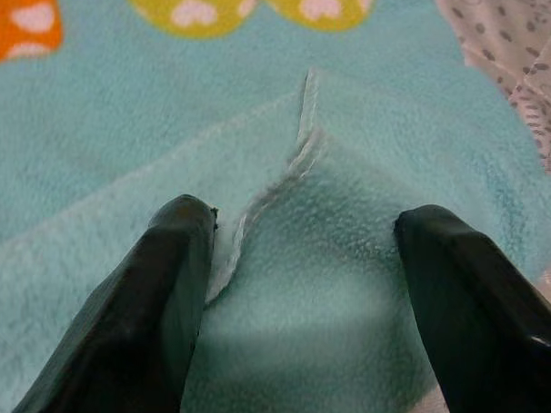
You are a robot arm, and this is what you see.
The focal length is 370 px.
What's the range from the camera to the spot at (x=503, y=189)? In inches, please.
Answer:
about 5.2 inches
What is the distance between the camera and the spot at (x=183, y=43)? In inches, please.
Answer:
about 6.0 inches
From the spot at (x=509, y=73), how far is the spot at (x=503, y=189)? In inches, please.
Answer:
about 3.7 inches
Say how far the spot at (x=183, y=43) is from the spot at (x=281, y=105). In inches, please.
Answer:
about 2.1 inches
Pick the nearer of the spot at (x=184, y=212) and the spot at (x=281, y=105).
Answer:
the spot at (x=184, y=212)
What distance is the spot at (x=509, y=73) from the camera at? In inches, please.
Answer:
about 7.4 inches
Is the spot at (x=415, y=180) nearer than 6 inches to the camera or not? True or false?
Answer:
true
